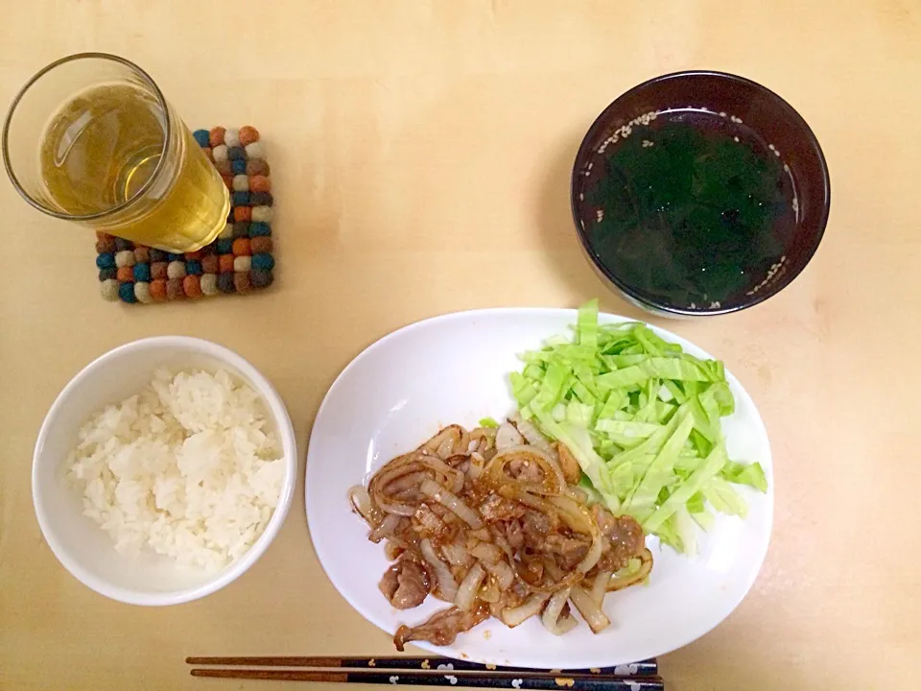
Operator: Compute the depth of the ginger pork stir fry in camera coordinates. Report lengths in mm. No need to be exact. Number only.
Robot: 424
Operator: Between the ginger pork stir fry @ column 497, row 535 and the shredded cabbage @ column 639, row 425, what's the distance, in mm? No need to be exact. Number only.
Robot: 84
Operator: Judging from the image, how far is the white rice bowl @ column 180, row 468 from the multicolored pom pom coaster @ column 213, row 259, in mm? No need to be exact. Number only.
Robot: 103
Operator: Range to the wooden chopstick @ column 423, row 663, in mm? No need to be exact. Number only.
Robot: 425
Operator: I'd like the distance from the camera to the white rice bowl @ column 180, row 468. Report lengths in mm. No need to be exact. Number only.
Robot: 406
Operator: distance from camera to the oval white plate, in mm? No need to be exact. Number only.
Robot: 443
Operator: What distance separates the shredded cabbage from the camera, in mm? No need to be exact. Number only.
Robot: 432
